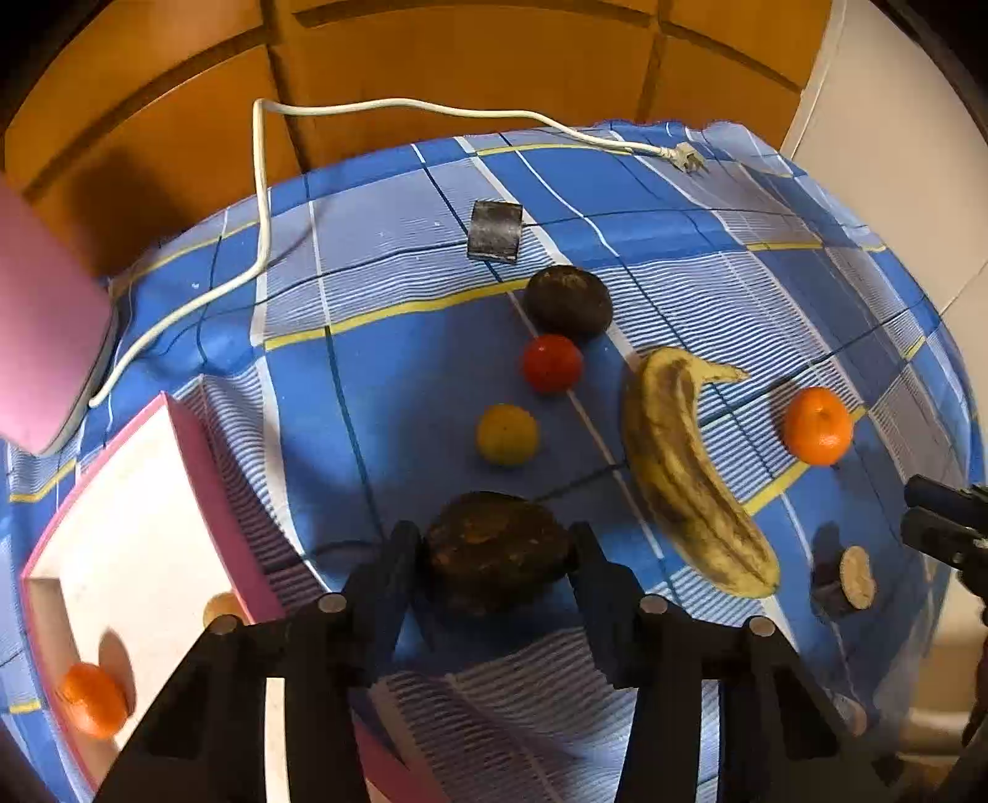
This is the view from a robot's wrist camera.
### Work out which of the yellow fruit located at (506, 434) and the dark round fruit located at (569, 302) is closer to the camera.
yellow fruit

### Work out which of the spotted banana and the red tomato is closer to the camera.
spotted banana

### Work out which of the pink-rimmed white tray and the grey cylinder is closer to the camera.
pink-rimmed white tray

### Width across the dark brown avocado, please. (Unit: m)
0.042

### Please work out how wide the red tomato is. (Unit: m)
0.026

